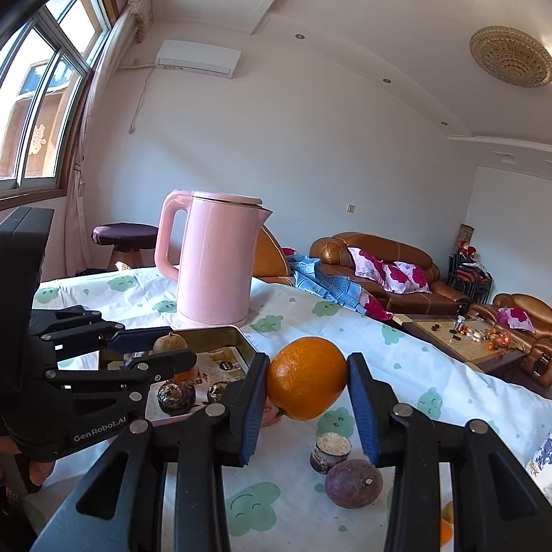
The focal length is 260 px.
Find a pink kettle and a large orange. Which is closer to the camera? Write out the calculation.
Pink kettle: pixel (223, 225), depth ≈ 37.5 cm
Large orange: pixel (308, 372), depth ≈ 10.5 cm
Compare the depths: 10.5 < 37.5
Closer: large orange
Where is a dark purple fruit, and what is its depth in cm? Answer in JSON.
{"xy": [353, 483], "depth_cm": 16.9}
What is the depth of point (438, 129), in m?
3.040
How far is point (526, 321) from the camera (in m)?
2.369
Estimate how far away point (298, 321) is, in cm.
47.7
